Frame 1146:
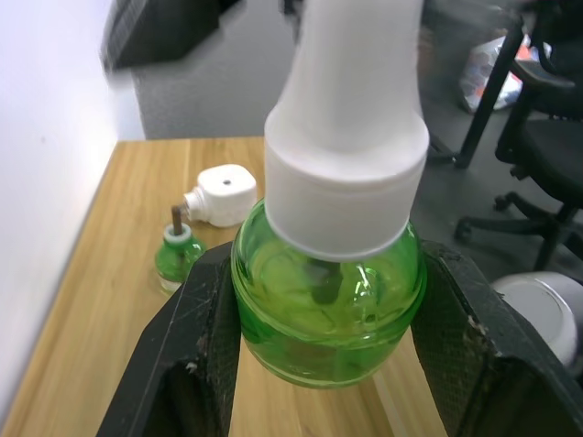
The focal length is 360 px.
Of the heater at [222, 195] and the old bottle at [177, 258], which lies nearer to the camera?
the old bottle
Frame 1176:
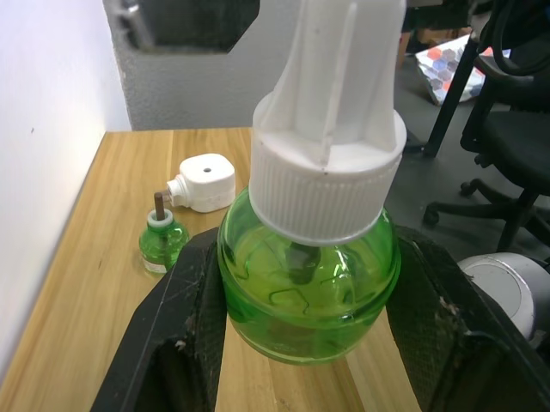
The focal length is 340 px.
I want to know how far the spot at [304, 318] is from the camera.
70 millimetres
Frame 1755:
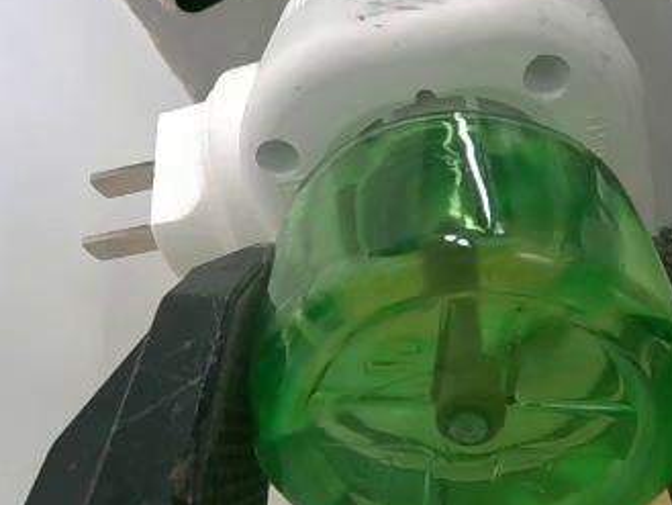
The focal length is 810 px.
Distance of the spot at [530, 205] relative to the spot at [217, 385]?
32 millimetres
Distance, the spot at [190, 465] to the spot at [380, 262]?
22 millimetres
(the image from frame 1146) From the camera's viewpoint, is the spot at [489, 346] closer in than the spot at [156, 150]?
yep
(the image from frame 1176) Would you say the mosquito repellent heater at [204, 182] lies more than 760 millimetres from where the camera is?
nope
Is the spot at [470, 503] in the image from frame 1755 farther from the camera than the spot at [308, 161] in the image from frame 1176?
yep
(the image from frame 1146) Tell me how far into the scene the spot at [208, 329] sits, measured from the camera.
60 millimetres
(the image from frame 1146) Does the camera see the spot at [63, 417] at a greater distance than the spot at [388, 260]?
yep
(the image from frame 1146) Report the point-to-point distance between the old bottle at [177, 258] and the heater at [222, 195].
80 millimetres
